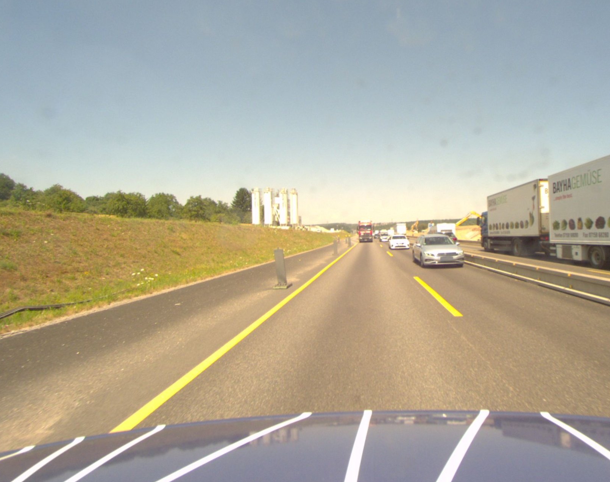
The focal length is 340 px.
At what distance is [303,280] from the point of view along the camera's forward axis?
13235mm

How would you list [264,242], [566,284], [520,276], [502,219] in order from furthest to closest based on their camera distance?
1. [264,242]
2. [502,219]
3. [520,276]
4. [566,284]

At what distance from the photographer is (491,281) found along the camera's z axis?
33.9 feet

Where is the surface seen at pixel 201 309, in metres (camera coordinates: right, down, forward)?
(-2.39, 1.67, 9.02)

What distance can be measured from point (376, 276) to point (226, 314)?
22.1 ft

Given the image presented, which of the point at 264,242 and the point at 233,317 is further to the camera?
the point at 264,242

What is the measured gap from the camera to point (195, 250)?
79.5 ft

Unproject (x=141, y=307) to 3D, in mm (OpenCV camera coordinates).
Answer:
(-4102, 1736, 9995)

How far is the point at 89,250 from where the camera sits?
16615mm

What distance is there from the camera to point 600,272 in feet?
35.4

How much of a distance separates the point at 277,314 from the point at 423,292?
13.0 ft

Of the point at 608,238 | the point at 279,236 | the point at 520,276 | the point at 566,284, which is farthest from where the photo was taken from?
the point at 279,236

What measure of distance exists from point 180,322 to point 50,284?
7.49 metres

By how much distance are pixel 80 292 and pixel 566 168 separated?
1845 cm

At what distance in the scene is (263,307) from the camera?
28.5 ft

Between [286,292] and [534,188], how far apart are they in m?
13.6

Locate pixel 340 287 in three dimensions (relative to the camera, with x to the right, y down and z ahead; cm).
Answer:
(124, 150, 1112)

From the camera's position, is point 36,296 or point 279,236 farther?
point 279,236

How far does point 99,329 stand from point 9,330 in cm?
285

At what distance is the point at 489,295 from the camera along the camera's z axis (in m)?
8.13

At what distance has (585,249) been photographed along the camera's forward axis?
37.7 feet

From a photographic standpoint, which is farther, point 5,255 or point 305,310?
point 5,255

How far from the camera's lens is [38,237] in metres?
15.4
